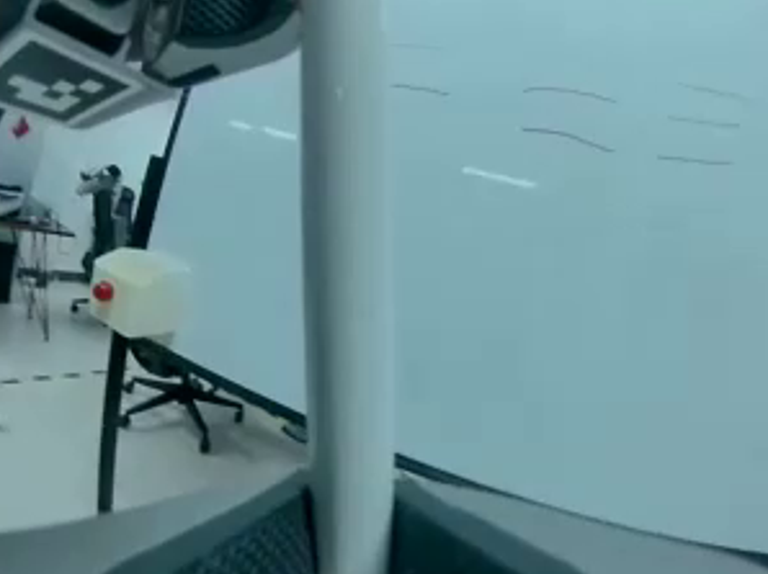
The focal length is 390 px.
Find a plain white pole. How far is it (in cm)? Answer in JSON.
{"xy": [344, 266], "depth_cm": 8.2}
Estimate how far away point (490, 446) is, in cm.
45.1
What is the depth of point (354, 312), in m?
0.08
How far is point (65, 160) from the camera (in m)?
2.88
